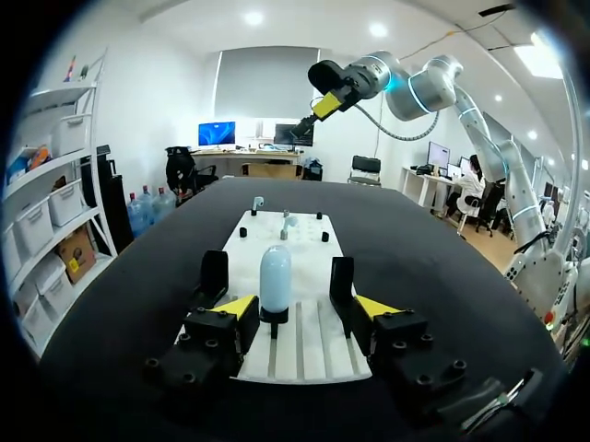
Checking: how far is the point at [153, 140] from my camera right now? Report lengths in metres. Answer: I'd estimate 1.63 m.
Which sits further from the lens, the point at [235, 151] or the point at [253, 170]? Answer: It's the point at [235, 151].
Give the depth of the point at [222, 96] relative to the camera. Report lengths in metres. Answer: Looks like 2.27 m.
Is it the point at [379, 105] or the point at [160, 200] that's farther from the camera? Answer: That's the point at [379, 105].
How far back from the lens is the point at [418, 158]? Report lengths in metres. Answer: The point at [418, 158] sits about 2.54 m away.
